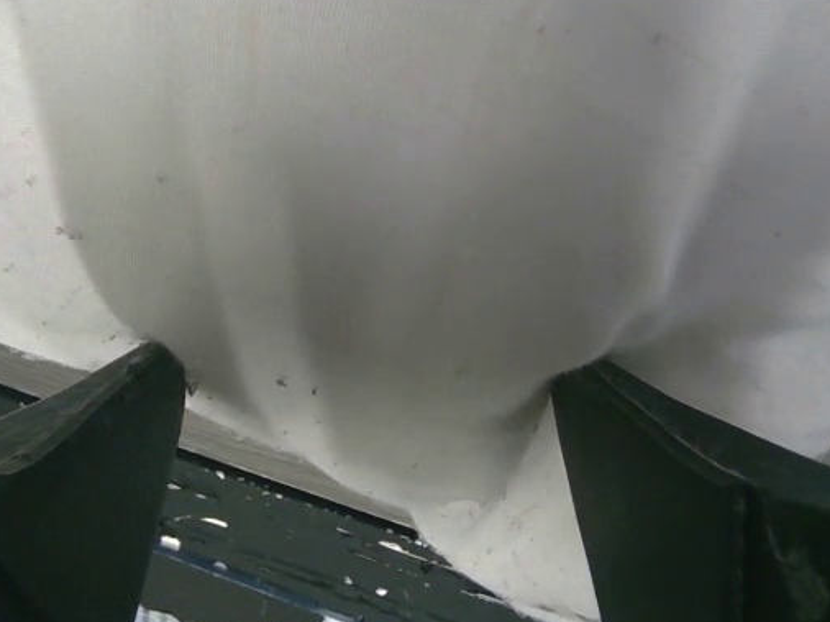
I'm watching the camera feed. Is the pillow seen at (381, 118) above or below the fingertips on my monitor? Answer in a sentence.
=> In the 2D image, the pillow seen at (381, 118) is above the fingertips.
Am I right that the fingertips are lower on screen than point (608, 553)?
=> No.
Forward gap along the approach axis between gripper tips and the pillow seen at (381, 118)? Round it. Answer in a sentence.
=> Ignoring sideways offset, the pillow seen at (381, 118) is ahead of the fingertips along the tool axis by 0.02 metres.
